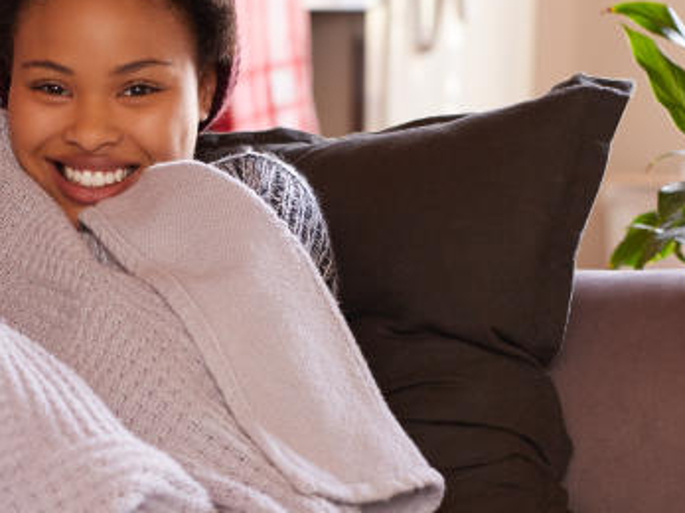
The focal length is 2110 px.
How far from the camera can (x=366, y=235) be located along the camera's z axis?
185cm

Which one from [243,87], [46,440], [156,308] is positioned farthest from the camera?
[243,87]

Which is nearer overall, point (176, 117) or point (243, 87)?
point (176, 117)

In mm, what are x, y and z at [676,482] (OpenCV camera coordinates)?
(280, 191, 1798)

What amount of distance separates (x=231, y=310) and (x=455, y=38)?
10.5 feet

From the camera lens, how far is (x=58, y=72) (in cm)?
186

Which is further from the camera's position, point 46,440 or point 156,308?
point 156,308

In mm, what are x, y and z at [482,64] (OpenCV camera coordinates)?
(317, -437, 4872)

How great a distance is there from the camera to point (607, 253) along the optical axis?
4.93 m

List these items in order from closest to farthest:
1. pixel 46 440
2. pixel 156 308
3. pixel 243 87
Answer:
pixel 46 440
pixel 156 308
pixel 243 87

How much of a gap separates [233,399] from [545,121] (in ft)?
1.46

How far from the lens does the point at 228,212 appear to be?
169 cm

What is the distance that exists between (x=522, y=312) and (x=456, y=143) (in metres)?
0.16

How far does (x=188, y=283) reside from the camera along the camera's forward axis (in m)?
1.65

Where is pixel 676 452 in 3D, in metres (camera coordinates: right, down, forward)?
(0.28, 0.17, 1.80)

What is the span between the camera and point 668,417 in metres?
1.80

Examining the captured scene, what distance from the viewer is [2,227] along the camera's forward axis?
5.83ft

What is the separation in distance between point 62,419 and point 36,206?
429 millimetres

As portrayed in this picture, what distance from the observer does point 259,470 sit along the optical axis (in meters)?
1.54

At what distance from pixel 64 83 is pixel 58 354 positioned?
0.35 m

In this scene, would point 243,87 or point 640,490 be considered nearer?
point 640,490

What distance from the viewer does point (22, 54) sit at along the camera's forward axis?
189 centimetres

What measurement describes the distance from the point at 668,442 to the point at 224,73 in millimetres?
540
